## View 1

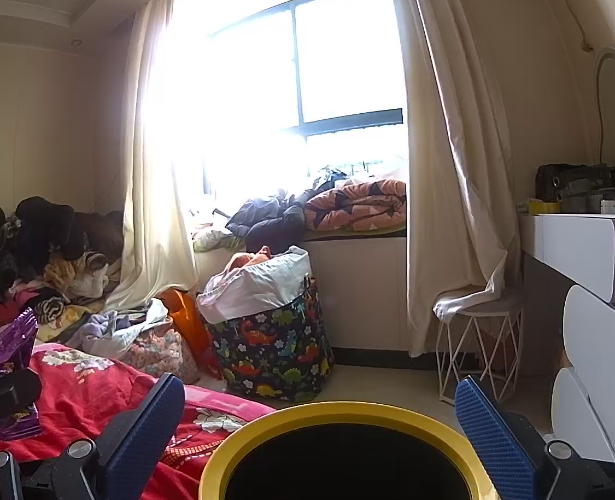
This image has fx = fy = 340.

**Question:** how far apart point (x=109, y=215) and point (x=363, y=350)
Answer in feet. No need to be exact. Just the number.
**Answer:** 6

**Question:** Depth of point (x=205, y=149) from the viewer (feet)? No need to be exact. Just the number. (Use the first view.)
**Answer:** 9

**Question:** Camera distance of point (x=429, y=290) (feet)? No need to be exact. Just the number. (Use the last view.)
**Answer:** 4

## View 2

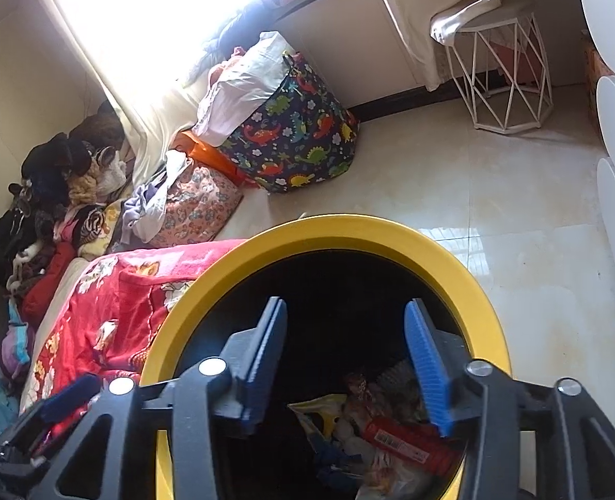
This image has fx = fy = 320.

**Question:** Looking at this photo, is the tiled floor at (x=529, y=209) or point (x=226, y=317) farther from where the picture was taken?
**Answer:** tiled floor at (x=529, y=209)

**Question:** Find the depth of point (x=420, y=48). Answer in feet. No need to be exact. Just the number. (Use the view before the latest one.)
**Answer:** 4

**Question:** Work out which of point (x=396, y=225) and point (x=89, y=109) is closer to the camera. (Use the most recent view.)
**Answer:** point (x=396, y=225)

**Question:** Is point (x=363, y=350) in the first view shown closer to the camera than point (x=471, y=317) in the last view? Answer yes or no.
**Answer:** No.

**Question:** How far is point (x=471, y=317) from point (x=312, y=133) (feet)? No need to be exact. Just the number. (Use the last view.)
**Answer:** 4

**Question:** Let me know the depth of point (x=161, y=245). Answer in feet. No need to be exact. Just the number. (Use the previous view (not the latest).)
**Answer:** 6

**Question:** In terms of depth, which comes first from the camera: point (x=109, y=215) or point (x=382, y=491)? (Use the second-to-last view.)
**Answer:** point (x=382, y=491)

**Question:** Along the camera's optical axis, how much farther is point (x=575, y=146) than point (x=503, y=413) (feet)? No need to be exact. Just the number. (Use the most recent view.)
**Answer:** 2

